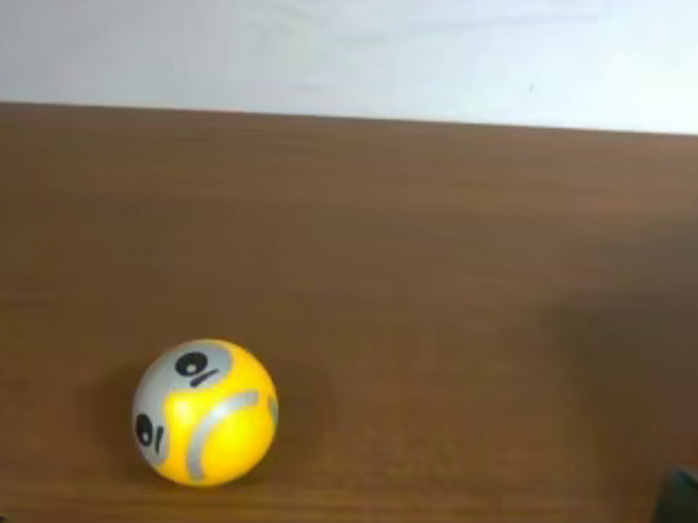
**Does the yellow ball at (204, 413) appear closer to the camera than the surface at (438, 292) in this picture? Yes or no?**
Yes

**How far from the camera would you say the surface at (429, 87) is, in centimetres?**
61 centimetres

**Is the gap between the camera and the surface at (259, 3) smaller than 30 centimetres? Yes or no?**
No

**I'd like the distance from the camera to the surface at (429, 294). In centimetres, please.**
42 centimetres

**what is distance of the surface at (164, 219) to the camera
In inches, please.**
19 inches

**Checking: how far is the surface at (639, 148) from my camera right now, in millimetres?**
596 millimetres

